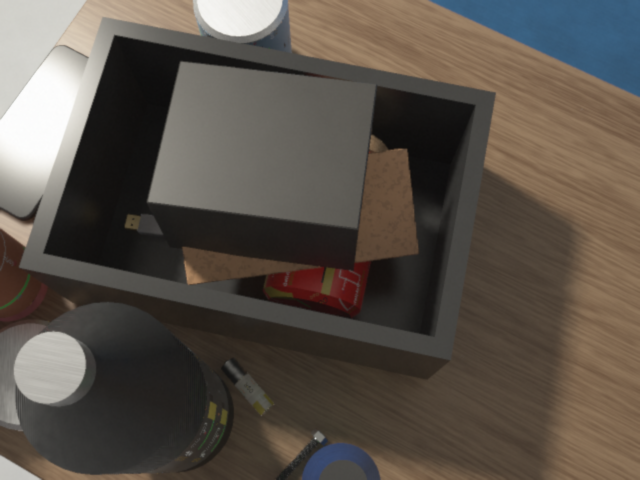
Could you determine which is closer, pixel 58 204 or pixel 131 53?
pixel 58 204

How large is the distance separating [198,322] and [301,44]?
0.280 m

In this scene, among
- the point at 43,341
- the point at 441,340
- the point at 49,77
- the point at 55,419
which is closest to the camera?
the point at 43,341

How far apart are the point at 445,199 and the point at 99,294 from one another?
0.955 ft

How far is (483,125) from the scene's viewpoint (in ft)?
1.862

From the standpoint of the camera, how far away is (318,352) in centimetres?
62.0

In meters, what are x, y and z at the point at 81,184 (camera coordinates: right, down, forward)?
(-0.178, -0.041, 0.586)

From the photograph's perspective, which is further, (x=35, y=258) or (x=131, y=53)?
(x=131, y=53)

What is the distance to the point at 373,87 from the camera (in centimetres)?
53.0

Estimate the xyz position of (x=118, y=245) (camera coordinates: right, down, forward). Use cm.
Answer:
(-17.1, 0.5, 66.5)

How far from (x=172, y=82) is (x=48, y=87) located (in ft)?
0.433

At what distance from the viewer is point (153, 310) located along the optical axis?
0.595 meters

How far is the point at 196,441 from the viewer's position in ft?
1.600

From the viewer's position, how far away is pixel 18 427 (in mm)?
594

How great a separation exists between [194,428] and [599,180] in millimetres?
420

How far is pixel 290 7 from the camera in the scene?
73.2cm

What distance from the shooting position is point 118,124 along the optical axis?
0.638m
